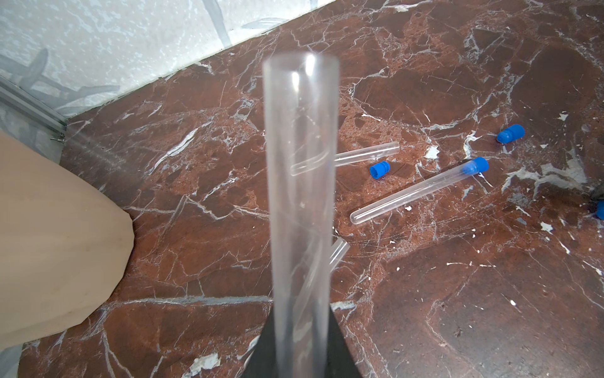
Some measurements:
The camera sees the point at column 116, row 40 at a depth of 0.39 meters.
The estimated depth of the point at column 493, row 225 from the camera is 0.22 meters.
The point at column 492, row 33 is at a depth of 0.33 meters.
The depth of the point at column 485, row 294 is 0.20 meters.
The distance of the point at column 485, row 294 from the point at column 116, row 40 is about 0.65 meters.
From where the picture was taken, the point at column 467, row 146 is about 0.26 meters away.
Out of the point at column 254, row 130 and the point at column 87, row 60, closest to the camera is the point at column 254, row 130.
